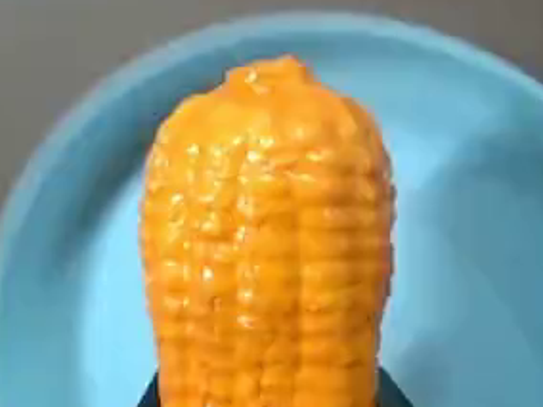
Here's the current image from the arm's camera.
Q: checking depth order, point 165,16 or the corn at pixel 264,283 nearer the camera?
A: the corn at pixel 264,283
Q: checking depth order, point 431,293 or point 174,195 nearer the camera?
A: point 174,195
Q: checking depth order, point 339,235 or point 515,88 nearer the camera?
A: point 339,235
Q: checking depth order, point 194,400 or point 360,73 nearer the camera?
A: point 194,400
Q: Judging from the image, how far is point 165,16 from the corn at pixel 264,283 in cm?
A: 10.7 centimeters
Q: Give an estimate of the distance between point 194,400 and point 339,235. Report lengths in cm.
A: 3.5 centimeters
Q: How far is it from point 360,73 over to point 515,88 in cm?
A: 3.8 centimeters
